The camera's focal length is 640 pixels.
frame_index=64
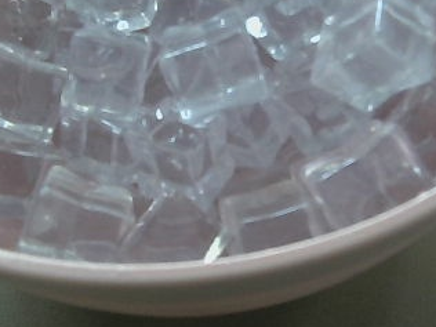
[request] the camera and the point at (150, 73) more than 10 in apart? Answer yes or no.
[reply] no
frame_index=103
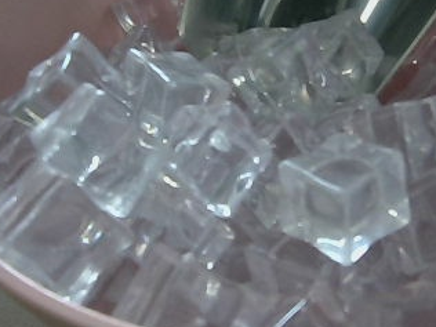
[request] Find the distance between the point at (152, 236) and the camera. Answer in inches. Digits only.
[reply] 6.2
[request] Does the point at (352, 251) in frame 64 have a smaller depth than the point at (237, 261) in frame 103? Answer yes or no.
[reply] yes
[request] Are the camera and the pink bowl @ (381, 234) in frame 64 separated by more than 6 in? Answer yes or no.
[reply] no
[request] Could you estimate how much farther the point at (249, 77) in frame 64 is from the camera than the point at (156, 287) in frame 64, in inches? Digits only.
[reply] 2.6
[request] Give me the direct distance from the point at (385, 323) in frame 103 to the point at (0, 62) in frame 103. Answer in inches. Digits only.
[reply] 5.3
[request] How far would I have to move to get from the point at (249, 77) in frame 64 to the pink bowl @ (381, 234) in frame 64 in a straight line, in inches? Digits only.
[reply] 3.0
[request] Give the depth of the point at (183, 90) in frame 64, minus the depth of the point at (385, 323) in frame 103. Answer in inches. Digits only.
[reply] 1.4
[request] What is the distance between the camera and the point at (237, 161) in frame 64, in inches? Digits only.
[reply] 7.0
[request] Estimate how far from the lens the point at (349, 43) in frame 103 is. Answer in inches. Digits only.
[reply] 7.6
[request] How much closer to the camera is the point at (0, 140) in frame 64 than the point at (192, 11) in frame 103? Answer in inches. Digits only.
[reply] 2.0
